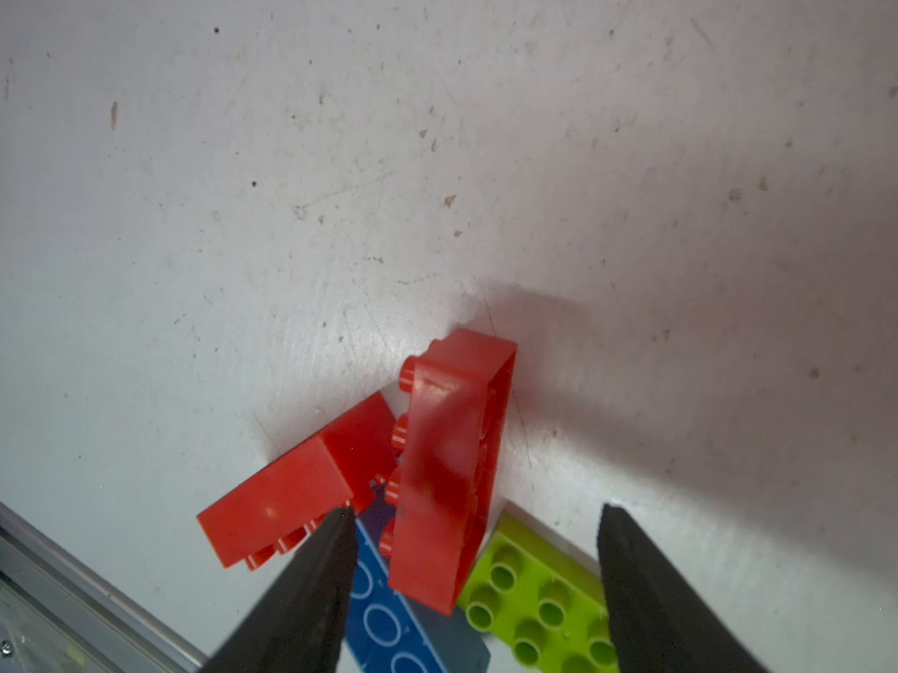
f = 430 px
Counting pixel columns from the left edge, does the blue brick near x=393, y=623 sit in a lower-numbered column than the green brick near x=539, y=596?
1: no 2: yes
2

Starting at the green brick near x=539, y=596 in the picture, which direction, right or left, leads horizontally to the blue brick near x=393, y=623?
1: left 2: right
1

